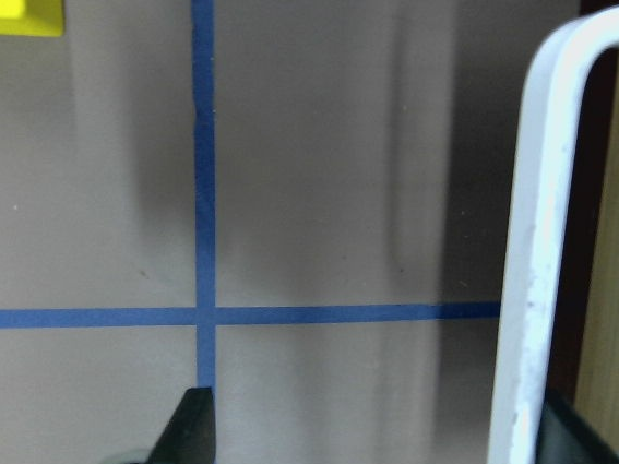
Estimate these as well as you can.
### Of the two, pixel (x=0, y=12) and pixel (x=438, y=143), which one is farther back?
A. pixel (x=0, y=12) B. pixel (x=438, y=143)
B

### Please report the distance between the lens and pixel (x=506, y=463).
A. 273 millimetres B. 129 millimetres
B

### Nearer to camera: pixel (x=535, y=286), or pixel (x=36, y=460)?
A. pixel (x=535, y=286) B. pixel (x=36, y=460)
A

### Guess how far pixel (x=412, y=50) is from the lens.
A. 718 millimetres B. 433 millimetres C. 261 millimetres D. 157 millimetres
C

